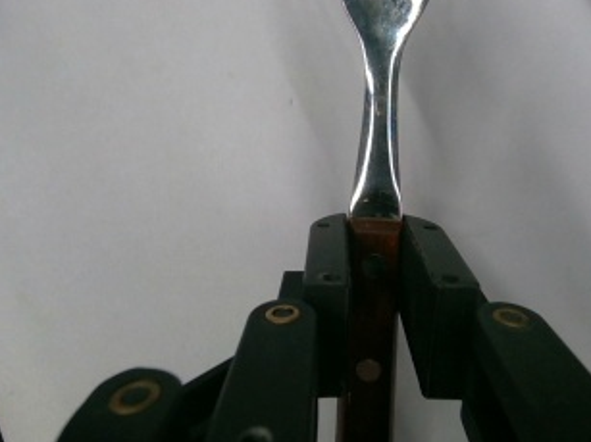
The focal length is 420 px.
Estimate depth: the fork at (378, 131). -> The depth is 9.7 centimetres.
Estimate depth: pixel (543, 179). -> The depth is 12.4 centimetres.
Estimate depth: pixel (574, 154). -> The depth is 12.4 centimetres.
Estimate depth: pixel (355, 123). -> The depth is 13.3 centimetres.
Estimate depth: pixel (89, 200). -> The depth is 14.2 centimetres.
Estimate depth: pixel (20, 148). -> The depth is 14.7 centimetres.
